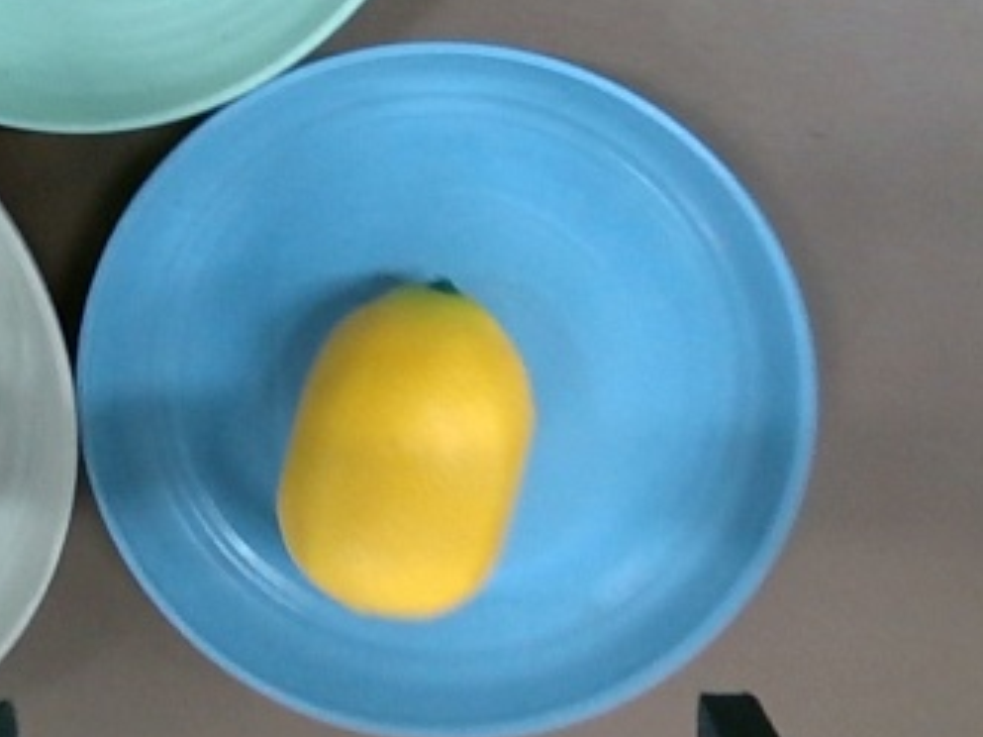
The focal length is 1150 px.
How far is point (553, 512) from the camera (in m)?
0.333
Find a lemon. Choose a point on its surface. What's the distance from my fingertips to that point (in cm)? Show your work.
Where the fingertips would meet: pixel (359, 717), depth ≈ 16.4 cm
Lemon: pixel (411, 435), depth ≈ 27.4 cm
Forward = object depth - fingertip depth = 27.4 - 16.4 = 11.0 cm
Right of the fingertips ≈ 0.5 cm
Down from the fingertips ≈ -2.7 cm
Total distance = sqrt(forward^2 + right^2 + down^2) = sqrt(11.0^2 + 0.5^2 + (-2.7)^2) = 11.3 cm
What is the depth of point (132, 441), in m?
0.318
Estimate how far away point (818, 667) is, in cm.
35.0
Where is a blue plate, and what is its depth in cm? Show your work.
Location: (491, 167)
Edge pixels: (81, 392), (815, 392)
Size in the image = 815 - 81 = 734 px
Physical size ≈ 19.6 cm
Depth = focal length * physical size / size in the image = 1150 * 19.6 / 734 = 30.7 cm
